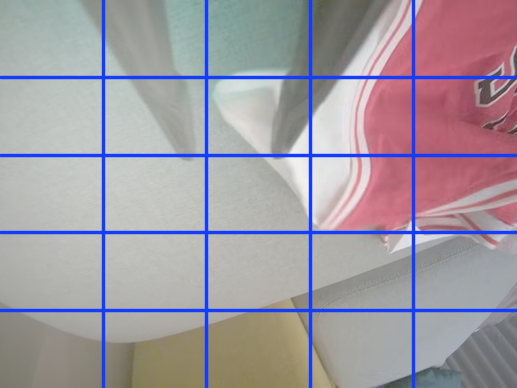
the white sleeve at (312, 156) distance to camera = 15.6 cm.
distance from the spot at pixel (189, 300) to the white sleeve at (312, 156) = 23.4 cm.
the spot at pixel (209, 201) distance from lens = 20.0 cm.
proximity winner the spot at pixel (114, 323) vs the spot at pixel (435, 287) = The spot at pixel (114, 323).
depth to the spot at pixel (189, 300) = 30.5 cm.
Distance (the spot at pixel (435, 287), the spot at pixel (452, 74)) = 50.6 cm.
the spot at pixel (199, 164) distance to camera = 17.6 cm.
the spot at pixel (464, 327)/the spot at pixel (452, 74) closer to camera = The spot at pixel (452, 74).
